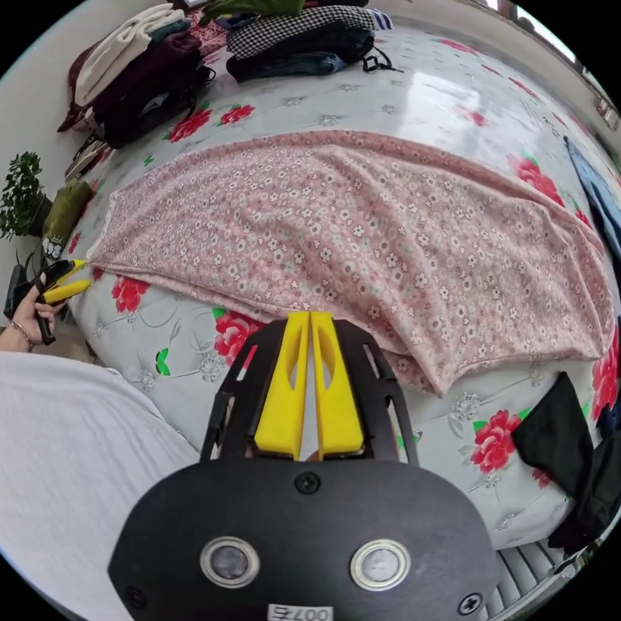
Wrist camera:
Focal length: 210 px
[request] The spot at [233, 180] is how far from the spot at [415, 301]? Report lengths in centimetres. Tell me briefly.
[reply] The straight-line distance between the spot at [415, 301] and the spot at [233, 180] is 34.9 centimetres.
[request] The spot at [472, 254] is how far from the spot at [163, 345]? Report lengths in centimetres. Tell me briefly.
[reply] The straight-line distance between the spot at [163, 345] and the spot at [472, 254] is 46.8 centimetres.
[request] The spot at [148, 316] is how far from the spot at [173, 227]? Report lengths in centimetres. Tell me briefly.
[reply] The straight-line distance between the spot at [173, 227] and the spot at [148, 316] is 17.0 centimetres.
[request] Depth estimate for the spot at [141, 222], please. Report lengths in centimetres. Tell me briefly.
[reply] The camera sees the spot at [141, 222] at a depth of 36.7 centimetres.
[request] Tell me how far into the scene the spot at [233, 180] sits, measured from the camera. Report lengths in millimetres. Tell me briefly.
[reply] The range from the camera to the spot at [233, 180] is 320 millimetres.
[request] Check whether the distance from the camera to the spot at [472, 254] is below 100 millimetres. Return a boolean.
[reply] false
